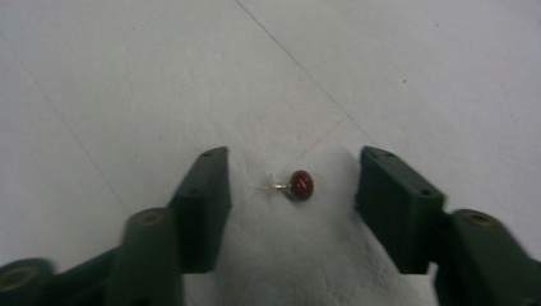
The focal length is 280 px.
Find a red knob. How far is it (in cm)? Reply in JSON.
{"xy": [301, 181], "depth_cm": 10.0}
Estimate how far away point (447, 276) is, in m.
0.064
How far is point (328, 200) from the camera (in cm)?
10.8
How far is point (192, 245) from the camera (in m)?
0.067
